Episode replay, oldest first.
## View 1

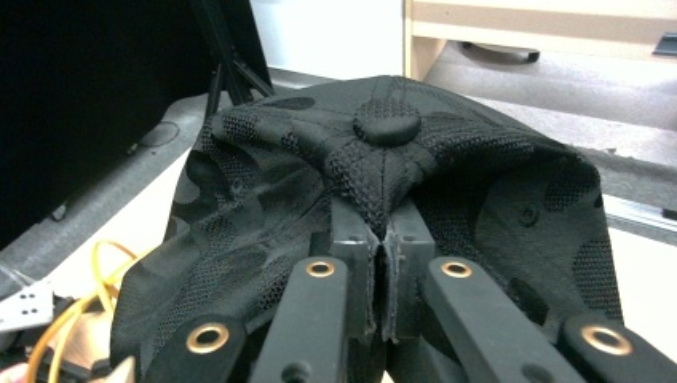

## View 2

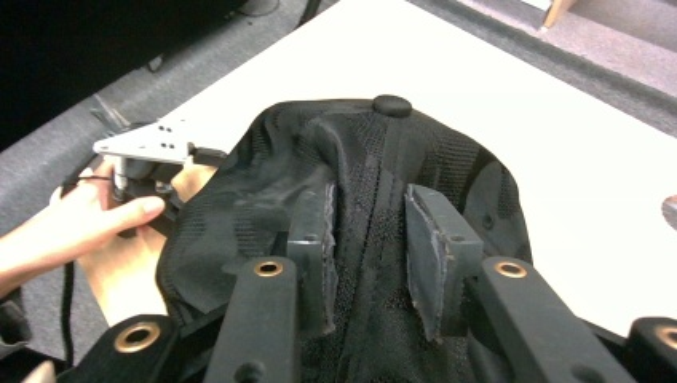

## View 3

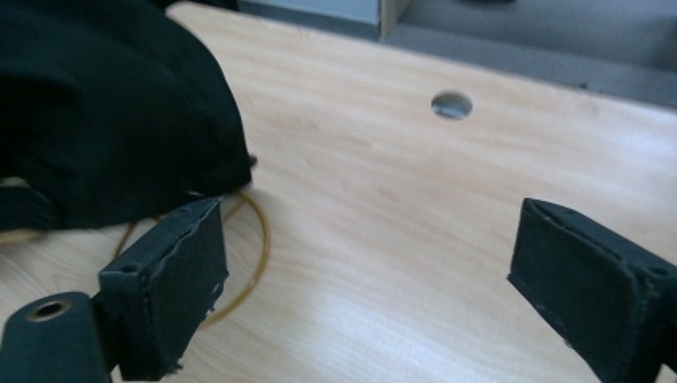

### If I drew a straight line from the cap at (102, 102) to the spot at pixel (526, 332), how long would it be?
roughly 1.1 feet

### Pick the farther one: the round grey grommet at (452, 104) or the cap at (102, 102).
I'd go with the round grey grommet.

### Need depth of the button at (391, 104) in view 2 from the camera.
It's roughly 0.5 feet from the lens.

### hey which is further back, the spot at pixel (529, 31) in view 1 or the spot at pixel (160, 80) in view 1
The spot at pixel (160, 80) in view 1 is further away.

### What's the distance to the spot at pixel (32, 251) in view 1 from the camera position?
It's 4.6 feet away.

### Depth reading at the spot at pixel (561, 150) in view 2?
It's about 1.4 feet away.

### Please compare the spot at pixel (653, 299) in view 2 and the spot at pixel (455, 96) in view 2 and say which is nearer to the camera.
Should be the spot at pixel (653, 299) in view 2.

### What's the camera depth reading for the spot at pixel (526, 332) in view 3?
The spot at pixel (526, 332) in view 3 sits about 0.9 feet away.

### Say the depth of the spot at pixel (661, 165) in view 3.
The depth is 1.2 feet.

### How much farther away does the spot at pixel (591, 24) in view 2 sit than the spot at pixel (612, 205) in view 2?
Looks like 3.2 feet.

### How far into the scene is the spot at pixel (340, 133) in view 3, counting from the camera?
1.4 feet from the camera.

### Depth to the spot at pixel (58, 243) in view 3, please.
The depth is 1.2 feet.

